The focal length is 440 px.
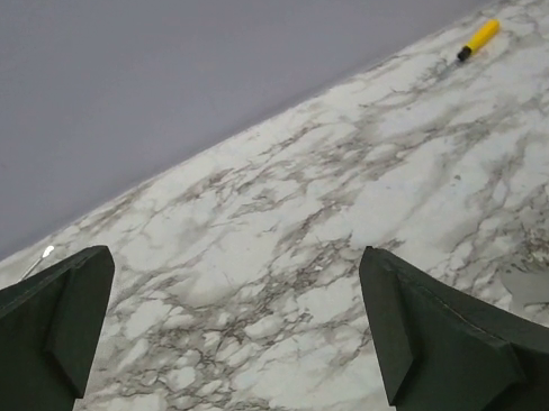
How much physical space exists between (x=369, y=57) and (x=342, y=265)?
0.407 metres

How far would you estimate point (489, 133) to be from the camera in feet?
1.720

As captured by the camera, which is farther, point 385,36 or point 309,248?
point 385,36

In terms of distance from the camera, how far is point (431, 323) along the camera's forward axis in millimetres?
97

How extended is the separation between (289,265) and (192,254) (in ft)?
0.429

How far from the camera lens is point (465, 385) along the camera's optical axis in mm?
82

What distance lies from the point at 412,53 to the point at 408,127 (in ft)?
0.619

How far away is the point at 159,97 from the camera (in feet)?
2.058

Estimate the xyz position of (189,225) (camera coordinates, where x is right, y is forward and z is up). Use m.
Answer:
(-0.112, 0.580, -0.026)

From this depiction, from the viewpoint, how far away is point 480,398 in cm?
7.6

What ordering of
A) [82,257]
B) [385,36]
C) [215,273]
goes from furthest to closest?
[385,36] → [215,273] → [82,257]

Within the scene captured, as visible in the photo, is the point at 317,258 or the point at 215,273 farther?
the point at 215,273

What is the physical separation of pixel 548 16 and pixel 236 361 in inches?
25.74

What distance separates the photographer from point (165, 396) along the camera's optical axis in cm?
41.5

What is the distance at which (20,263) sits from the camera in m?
0.642

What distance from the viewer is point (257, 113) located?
0.702 m

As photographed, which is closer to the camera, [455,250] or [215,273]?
[455,250]

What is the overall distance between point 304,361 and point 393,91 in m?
0.419

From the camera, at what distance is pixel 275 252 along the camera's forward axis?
1.639 feet

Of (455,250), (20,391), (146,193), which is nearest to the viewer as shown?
(20,391)

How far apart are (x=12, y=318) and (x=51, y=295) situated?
0.016 metres

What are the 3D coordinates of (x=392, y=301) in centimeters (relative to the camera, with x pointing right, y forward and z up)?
(3.2, 12.3, -2.7)

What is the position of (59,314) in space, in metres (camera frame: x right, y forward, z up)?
(-0.054, 0.108, -0.027)
